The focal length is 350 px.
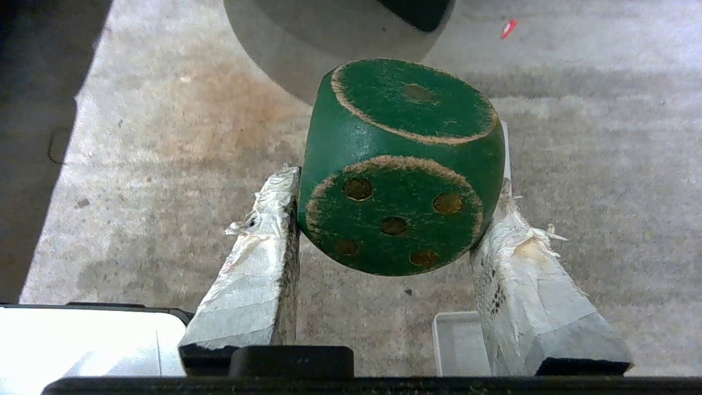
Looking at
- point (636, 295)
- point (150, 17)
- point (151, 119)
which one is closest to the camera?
point (636, 295)

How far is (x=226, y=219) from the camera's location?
2.290 feet

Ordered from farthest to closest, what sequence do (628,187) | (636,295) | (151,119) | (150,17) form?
(150,17), (151,119), (628,187), (636,295)

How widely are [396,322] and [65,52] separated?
0.993 metres

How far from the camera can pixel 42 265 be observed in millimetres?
680

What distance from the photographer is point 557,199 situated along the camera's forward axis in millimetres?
694

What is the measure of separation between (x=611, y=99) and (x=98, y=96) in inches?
45.49

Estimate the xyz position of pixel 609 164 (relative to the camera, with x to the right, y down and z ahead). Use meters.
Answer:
(0.526, -0.078, 0.718)

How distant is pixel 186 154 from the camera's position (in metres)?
0.751

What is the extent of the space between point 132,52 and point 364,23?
56.7cm

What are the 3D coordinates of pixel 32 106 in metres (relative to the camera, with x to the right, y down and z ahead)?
(-0.730, -0.221, 0.804)

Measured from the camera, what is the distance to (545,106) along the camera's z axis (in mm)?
766

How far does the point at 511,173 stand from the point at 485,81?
0.745ft

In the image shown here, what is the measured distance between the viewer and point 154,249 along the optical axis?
68.3 cm

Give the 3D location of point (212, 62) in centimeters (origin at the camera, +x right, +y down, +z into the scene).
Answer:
(-33.0, -33.0, 83.2)

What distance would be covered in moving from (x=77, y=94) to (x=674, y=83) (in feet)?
4.445

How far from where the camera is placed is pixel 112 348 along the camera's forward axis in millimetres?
396

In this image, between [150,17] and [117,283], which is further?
[150,17]

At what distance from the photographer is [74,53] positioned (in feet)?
2.795

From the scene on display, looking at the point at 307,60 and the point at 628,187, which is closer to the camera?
the point at 628,187

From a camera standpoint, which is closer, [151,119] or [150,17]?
[151,119]

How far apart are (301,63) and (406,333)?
2.048ft

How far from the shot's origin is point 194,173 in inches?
28.94
